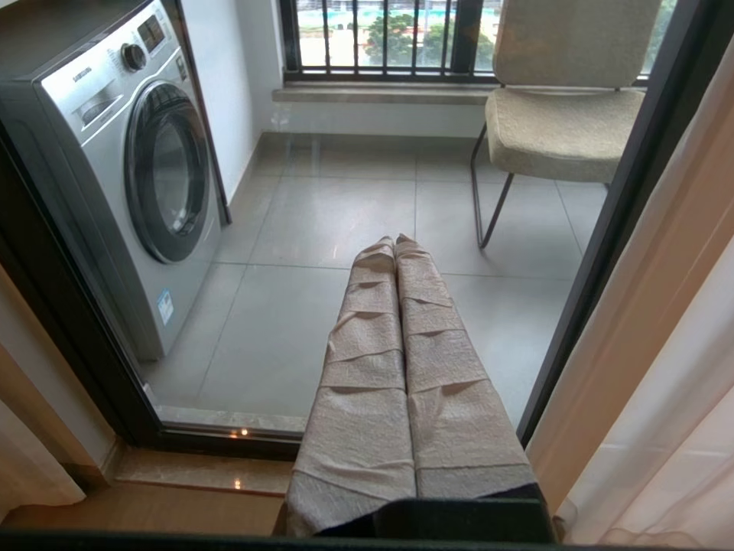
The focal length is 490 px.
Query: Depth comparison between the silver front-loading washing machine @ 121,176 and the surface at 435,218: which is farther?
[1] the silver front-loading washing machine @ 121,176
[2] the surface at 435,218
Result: 2
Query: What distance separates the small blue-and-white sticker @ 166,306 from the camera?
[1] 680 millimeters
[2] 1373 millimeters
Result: 2
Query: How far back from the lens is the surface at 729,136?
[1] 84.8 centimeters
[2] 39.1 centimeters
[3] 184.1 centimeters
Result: 2
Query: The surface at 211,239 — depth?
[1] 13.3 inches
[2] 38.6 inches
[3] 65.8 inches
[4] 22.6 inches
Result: 3
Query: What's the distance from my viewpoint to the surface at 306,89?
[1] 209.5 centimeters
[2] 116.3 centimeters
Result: 1
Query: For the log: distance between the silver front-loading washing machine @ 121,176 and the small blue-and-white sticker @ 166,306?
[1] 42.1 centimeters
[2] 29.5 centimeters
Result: 1
